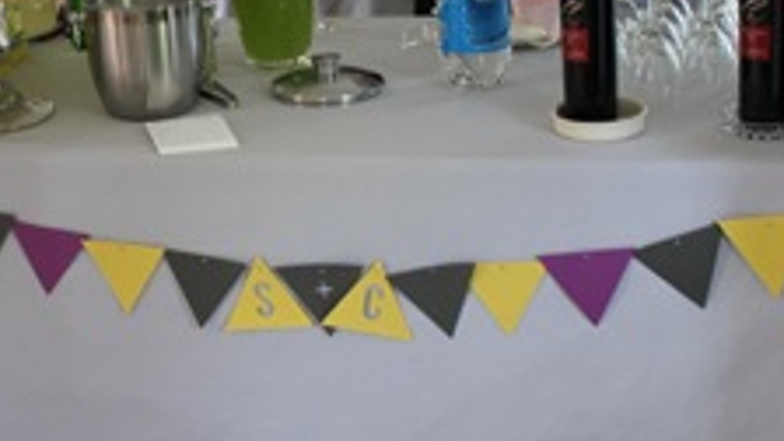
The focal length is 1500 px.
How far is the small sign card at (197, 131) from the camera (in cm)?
196.2
